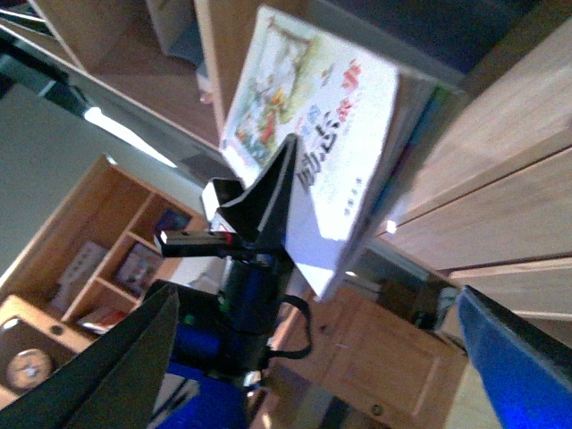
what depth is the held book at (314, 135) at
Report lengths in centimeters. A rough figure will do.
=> 26 cm.
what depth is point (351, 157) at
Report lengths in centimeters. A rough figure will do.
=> 22 cm.
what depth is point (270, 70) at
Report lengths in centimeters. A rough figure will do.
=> 31 cm.
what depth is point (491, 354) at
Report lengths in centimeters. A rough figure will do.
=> 9 cm.
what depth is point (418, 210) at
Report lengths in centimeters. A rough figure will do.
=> 52 cm.
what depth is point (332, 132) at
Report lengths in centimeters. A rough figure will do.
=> 24 cm.
